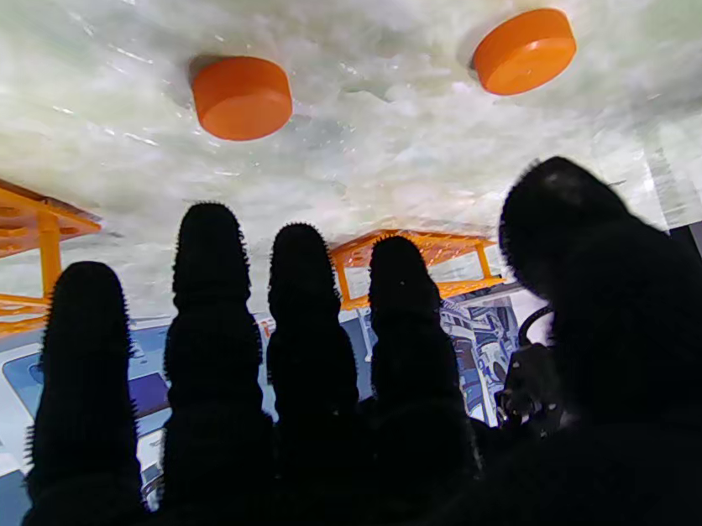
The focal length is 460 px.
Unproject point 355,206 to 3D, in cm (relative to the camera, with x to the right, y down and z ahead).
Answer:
(0.3, -4.0, 32.8)

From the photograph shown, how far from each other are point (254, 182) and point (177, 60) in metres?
0.106

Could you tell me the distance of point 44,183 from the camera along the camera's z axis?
19.8 centimetres

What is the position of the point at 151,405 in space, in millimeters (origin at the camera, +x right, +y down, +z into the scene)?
(-325, 232, 726)

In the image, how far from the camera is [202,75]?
0.150 m

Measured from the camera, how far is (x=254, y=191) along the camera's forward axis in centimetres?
26.0

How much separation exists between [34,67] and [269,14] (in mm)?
72

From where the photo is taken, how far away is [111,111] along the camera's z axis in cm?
15.9

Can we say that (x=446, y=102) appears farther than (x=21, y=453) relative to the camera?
No

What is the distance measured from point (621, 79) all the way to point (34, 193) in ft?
0.931

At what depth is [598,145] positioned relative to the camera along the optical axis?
0.311m

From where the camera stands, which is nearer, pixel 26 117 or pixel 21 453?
pixel 26 117

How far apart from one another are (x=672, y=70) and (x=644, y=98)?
27mm

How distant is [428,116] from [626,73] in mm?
94

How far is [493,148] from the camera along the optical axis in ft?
0.906

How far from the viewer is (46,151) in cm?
17.4

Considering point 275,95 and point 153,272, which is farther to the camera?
point 153,272

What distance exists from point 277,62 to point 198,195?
0.114 meters

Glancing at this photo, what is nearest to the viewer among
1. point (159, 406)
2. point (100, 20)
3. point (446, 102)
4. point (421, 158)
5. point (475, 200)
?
point (100, 20)

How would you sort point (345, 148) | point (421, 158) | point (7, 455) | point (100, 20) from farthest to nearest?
1. point (7, 455)
2. point (421, 158)
3. point (345, 148)
4. point (100, 20)

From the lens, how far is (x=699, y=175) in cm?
46.4

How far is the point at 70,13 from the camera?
0.380 feet

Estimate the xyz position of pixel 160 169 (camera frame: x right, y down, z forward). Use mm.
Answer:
(-90, -44, 210)
